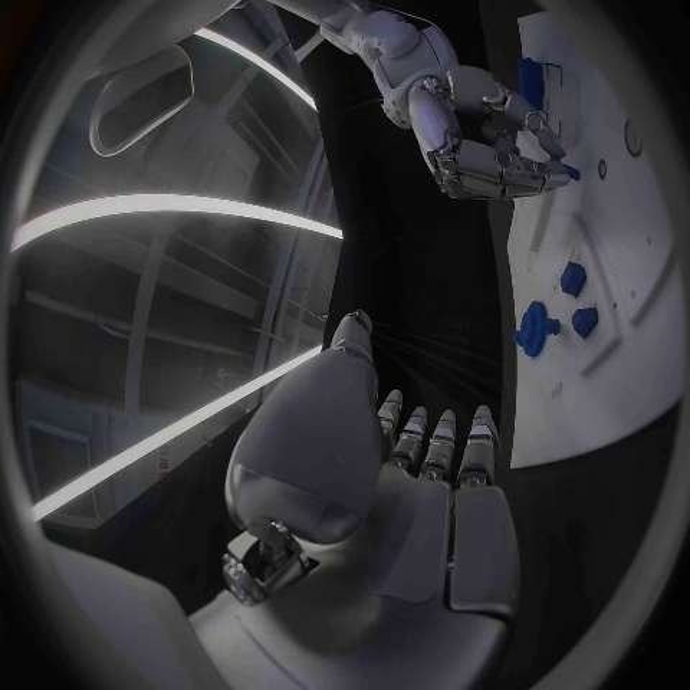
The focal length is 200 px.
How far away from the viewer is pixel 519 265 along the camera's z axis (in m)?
0.248

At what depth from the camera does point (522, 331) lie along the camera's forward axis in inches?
7.77
